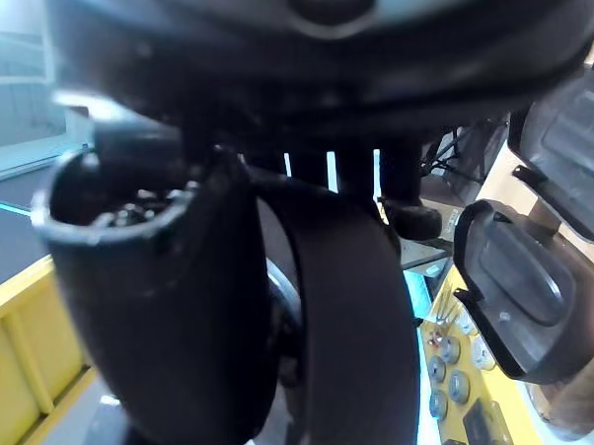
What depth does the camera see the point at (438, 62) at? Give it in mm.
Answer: 47 millimetres
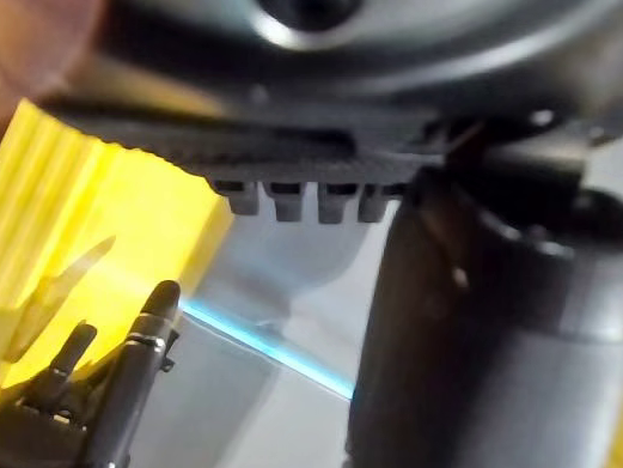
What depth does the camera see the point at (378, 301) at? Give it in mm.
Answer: 64 millimetres
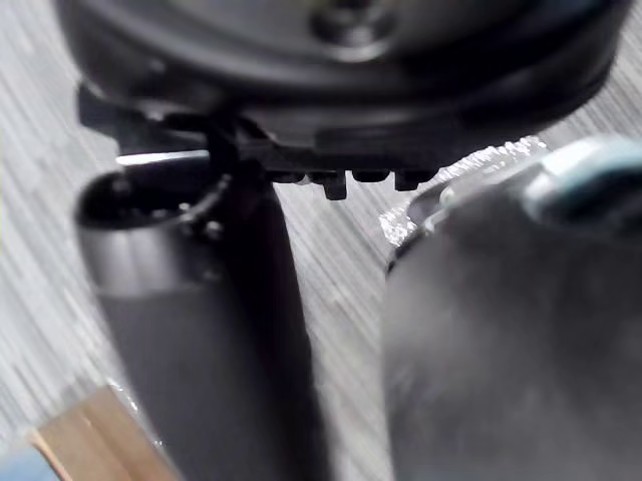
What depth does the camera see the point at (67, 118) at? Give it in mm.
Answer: 813 millimetres
